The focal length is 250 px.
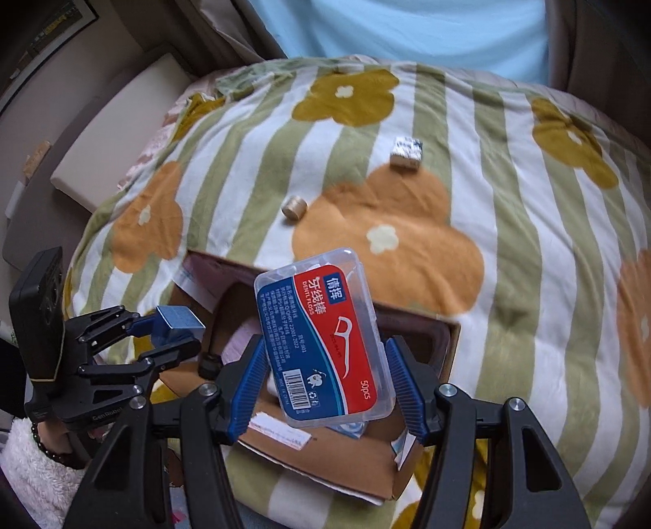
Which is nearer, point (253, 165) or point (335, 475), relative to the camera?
point (335, 475)

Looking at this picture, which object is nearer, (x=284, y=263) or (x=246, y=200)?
(x=284, y=263)

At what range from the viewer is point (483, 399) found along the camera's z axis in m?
0.213

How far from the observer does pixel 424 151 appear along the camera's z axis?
1.217 feet

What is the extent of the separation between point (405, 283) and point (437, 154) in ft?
0.813

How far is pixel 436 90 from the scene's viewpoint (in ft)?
1.405

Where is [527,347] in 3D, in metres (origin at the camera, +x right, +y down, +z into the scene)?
(0.238, 0.084, 0.216)

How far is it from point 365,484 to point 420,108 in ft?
2.007

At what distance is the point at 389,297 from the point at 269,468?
25.4 cm

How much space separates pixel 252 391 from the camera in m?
0.085

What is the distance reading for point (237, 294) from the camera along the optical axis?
13.83 inches

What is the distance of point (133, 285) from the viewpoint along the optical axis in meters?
0.449

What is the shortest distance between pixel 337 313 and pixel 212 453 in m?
0.071

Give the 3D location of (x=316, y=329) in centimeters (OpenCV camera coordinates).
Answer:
(-0.4, 2.2, 10.3)

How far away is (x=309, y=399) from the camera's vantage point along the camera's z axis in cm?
10.0

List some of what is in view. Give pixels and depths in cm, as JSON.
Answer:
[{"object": "floss case", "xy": [324, 346], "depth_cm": 10.1}]

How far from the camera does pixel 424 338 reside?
262mm

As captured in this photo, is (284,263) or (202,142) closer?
(284,263)
